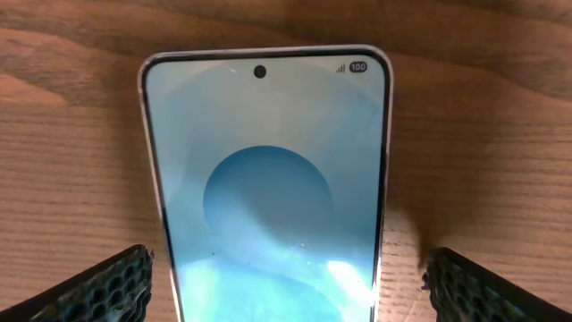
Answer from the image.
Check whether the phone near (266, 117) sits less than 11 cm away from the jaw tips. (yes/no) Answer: Yes
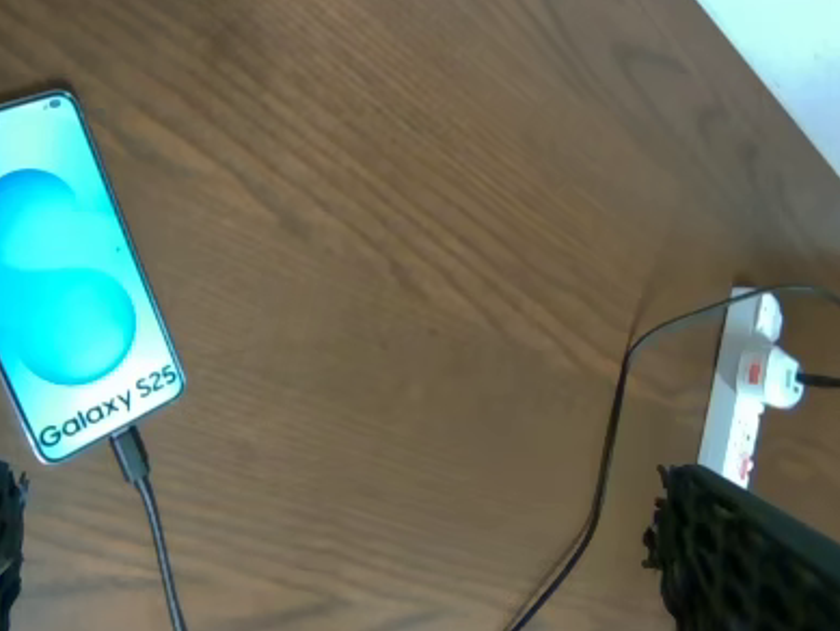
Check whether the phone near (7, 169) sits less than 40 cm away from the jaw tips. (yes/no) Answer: Yes
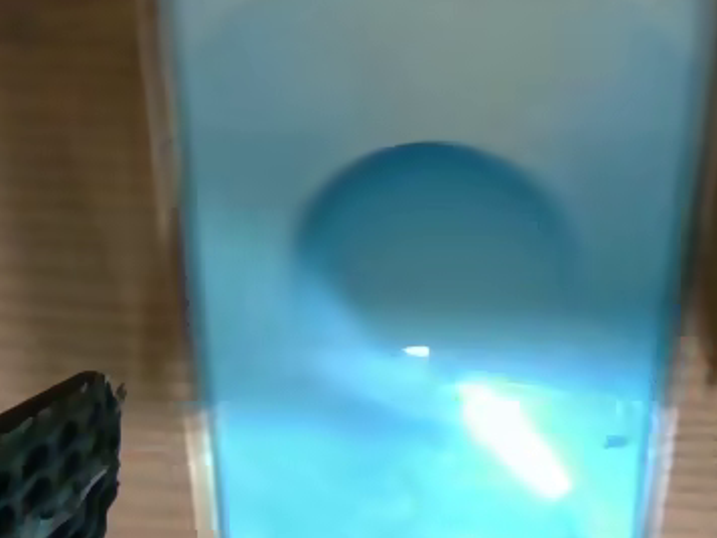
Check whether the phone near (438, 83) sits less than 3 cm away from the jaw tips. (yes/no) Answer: No
